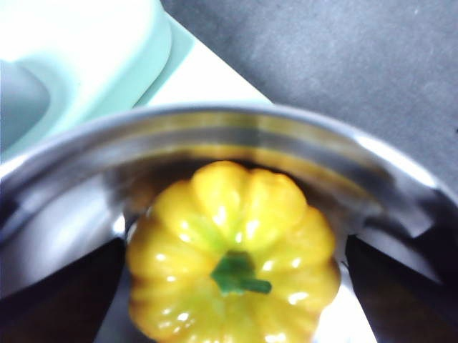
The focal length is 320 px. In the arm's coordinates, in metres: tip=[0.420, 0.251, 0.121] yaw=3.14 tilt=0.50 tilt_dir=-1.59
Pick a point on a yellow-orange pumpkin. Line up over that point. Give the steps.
Yellow-orange pumpkin: pixel (232, 250)
Going straight down, the gripper lands at: (237, 247)
Offset right in the picture ≈ -0.002 m
Offset up in the picture ≈ 0.002 m
Picture right, in the arm's axes = (cos(yaw), sin(yaw)) = (cos(3.14), sin(3.14)) = (-1.000, 0.002)
Picture up, in the arm's axes = (-sin(yaw), cos(yaw)) = (-0.002, -1.000)
Move = offset right × picture right + offset up × picture up = -0.002 × (-1.000, 0.002) + 0.002 × (-0.002, -1.000) = (0.002, -0.002) m
Goal = tip + move = (0.420, 0.251) + (0.002, -0.002) = (0.422, 0.249) m
Distance to move = √(0.002² + (-0.002)²) = 0.003 m
Lined up before the move (within 0.02 m)? 0.003 < 0.02, so yes
